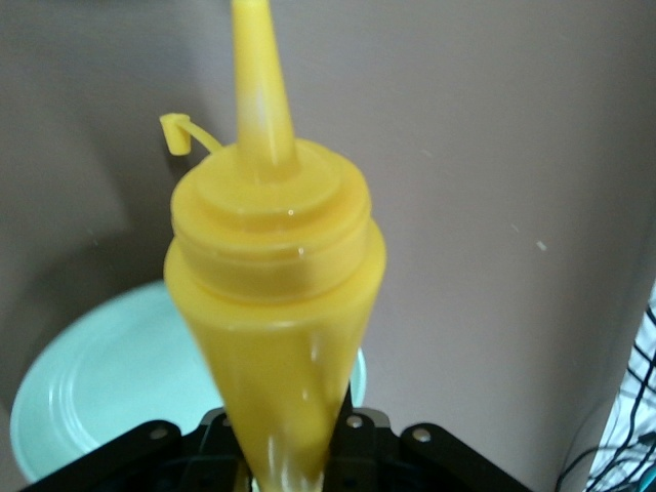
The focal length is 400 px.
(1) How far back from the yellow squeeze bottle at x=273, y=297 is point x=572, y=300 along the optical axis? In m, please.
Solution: Roughly 0.207 m.
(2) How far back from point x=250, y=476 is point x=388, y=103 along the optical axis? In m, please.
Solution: Roughly 0.097 m.
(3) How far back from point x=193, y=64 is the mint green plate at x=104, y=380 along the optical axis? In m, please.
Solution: Roughly 0.048 m.
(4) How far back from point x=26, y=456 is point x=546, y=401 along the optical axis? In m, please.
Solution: Roughly 0.210 m.
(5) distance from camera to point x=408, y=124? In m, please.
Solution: Roughly 0.224 m.
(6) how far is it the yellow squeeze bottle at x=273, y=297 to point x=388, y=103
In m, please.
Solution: I get 0.129 m.
